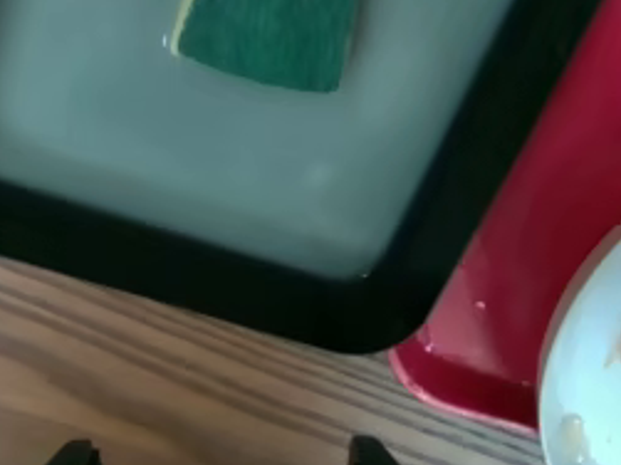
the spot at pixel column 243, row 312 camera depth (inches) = 11
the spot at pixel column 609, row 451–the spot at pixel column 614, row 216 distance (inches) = 4
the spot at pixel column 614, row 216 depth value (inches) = 13
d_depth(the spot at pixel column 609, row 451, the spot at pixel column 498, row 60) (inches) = 3
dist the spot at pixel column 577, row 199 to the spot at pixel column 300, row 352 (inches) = 5
